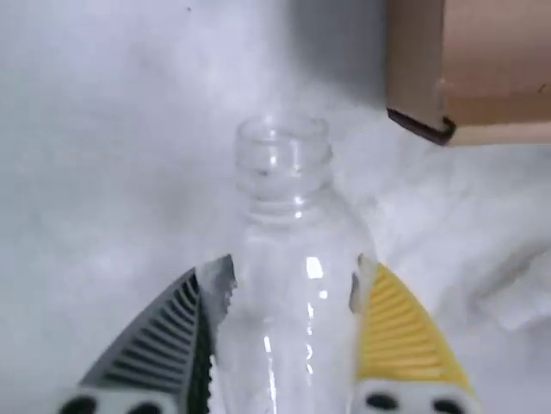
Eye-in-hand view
> Tell me the distance from the viewpoint to the cardboard box at 481,69. Roughly is fine.
Roughly 14 cm
> How much distance lies between the cardboard box at 481,69 and point 137,211, point to point? Roughly is fine.
Roughly 14 cm
> Length of the straight line joining the white table at 103,130 and point 231,17? Roughly is fine.
Roughly 6 cm
> Depth of the white table at 103,130 from the viewer? Roughly is fine.
Roughly 15 cm
> what is distance between point 225,169 and point 303,136
Roughly is fine.
Roughly 3 cm
> Between point 231,17 and point 53,269, which is at greater depth?
Point 53,269
